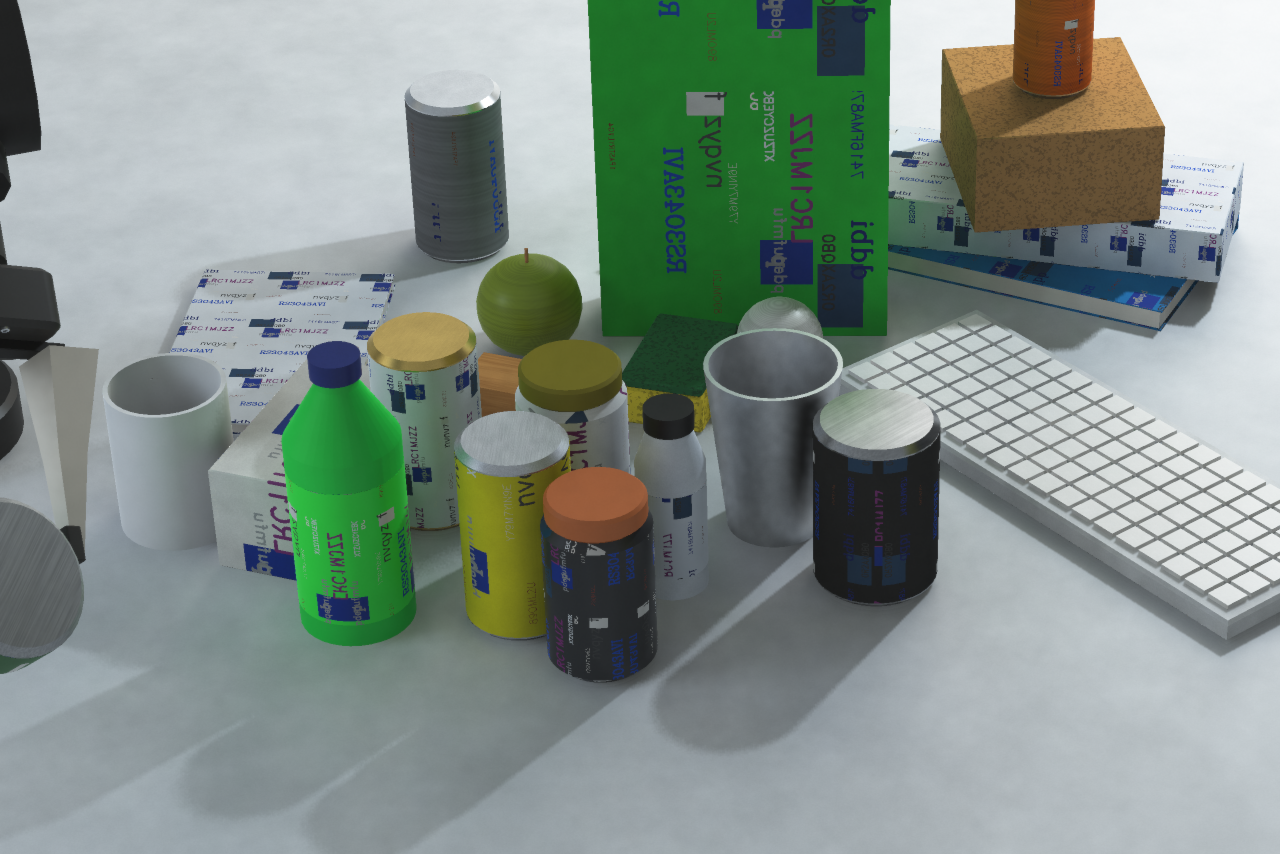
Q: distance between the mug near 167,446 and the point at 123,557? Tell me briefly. 0.08 m
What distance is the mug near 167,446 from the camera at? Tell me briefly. It's 1.92 m away.
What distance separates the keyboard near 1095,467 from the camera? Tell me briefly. 1.98 m or so.
